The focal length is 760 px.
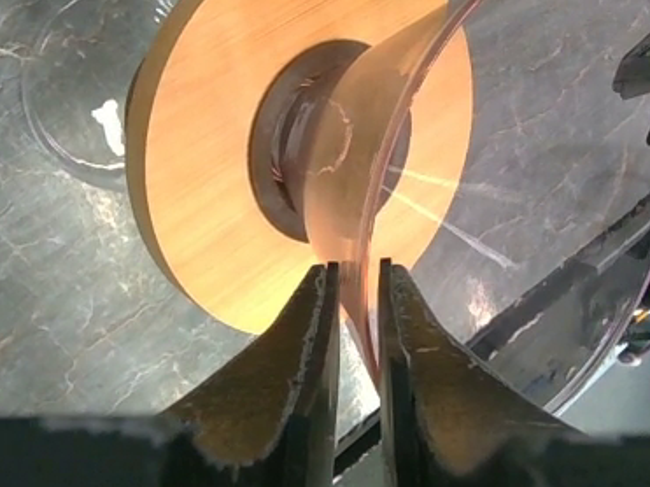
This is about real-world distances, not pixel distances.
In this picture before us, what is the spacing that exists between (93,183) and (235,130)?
0.515 ft

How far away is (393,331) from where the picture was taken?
105mm

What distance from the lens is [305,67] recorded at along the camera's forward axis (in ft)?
0.674

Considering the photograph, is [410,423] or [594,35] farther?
[594,35]

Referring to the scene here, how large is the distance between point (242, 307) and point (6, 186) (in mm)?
147

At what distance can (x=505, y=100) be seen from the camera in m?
0.198

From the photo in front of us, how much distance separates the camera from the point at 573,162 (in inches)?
8.12

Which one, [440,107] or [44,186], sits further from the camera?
[44,186]

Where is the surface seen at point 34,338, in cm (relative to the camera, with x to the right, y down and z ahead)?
(-12.6, 4.1, 34.1)

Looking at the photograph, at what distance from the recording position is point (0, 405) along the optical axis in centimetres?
34.1

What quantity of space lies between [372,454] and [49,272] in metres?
0.273

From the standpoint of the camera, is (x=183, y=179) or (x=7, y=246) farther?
(x=7, y=246)

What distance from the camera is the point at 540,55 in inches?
7.28

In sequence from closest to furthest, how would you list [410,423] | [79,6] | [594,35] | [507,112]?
[410,423], [594,35], [507,112], [79,6]

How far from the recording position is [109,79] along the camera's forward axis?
0.323 metres

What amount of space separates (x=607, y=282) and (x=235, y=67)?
118 millimetres

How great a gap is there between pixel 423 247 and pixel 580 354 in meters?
0.052

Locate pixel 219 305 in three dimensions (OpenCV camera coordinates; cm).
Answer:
(-2.9, 1.7, 21.3)

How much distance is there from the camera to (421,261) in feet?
0.716

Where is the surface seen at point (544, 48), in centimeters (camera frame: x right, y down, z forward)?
(5.5, -4.9, 18.4)

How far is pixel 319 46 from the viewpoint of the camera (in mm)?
207

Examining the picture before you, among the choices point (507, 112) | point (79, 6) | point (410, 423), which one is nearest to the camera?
point (410, 423)

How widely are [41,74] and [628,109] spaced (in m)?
0.226
